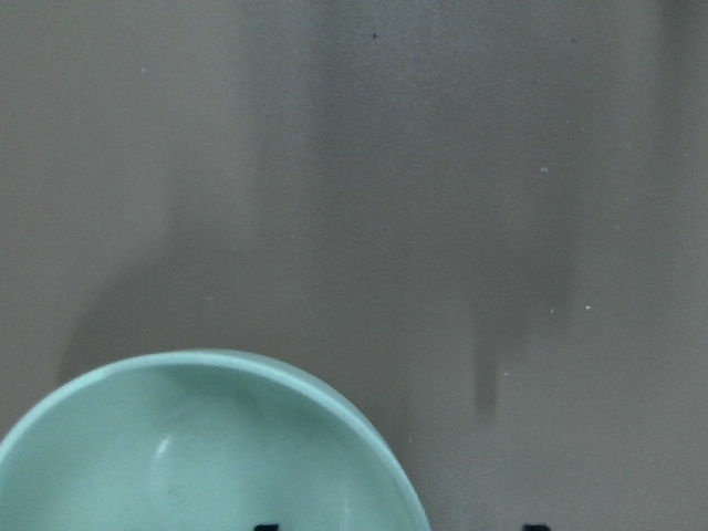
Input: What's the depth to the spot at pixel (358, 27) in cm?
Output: 18.2 centimeters
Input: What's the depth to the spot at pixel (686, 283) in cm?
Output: 18.5 centimeters
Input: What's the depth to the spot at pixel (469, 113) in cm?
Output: 18.3 centimeters
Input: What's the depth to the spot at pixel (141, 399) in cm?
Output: 17.2 centimeters
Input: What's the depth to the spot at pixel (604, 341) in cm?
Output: 18.8 centimeters
